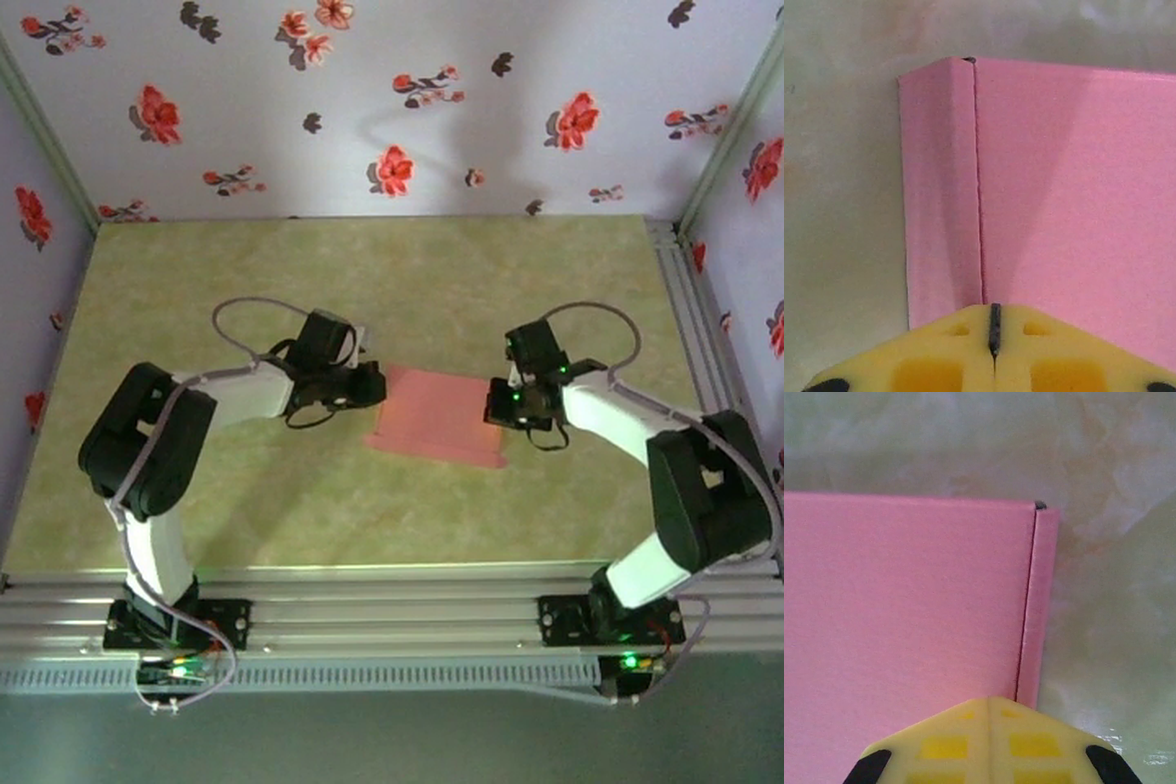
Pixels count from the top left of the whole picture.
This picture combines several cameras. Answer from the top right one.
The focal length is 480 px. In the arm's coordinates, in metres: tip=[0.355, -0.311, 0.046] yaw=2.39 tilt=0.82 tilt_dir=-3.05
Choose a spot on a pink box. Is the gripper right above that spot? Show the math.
Pink box: pixel (1160, 214)
Where the gripper would land: (990, 299)
Error right in the image ≈ 0.054 m
Error up in the image ≈ 0.016 m
Image right, in the arm's axes = (cos(yaw), sin(yaw)) = (cos(2.39), sin(2.39)) = (-0.731, 0.683)
Image up, in the arm's axes = (-sin(yaw), cos(yaw)) = (-0.683, -0.731)
Move = error right * image right + error up * image up = 0.054 * (-0.731, 0.683) + 0.016 * (-0.683, -0.731) = (-0.050, 0.025) m
Goal = tip + move = (0.355, -0.311) + (-0.050, 0.025) = (0.305, -0.286) m
Distance to move = sqrt((-0.050)^2 + 0.025^2) = 0.056 m
Lined up (within 0.02 m)? 0.056 >= 0.02, so no
